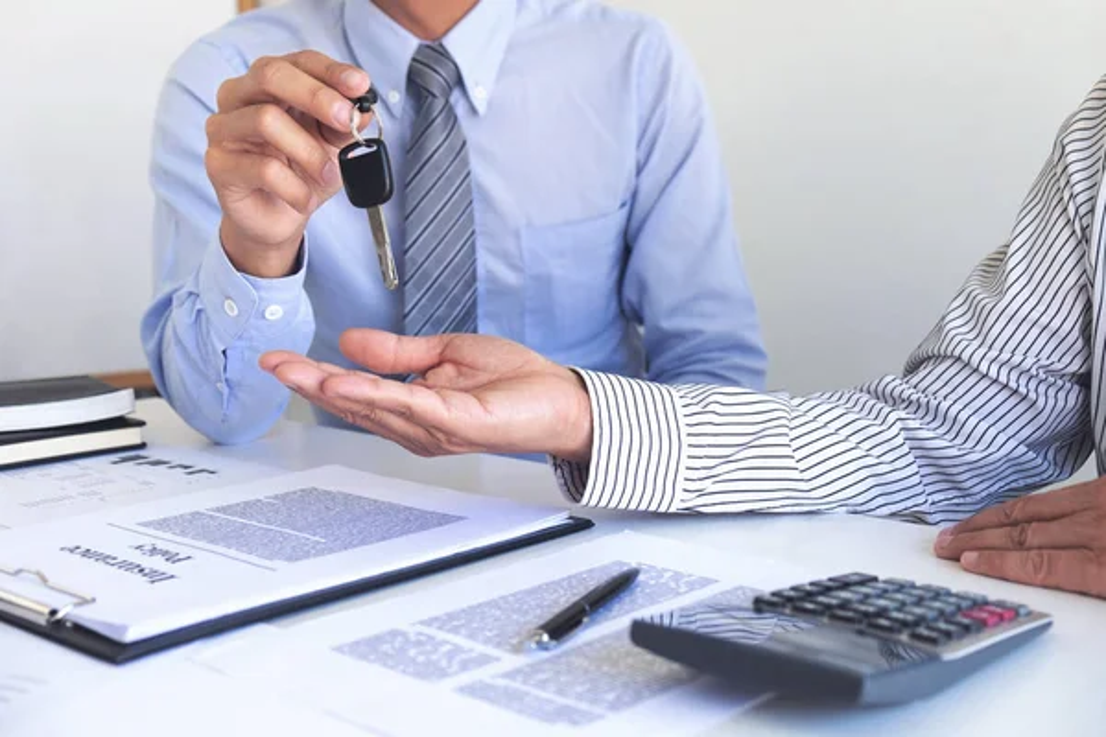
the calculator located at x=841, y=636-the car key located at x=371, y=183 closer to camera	The calculator.
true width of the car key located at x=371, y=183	2.8 cm.
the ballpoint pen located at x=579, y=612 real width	1.1 cm.
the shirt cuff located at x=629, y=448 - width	7.6 cm.
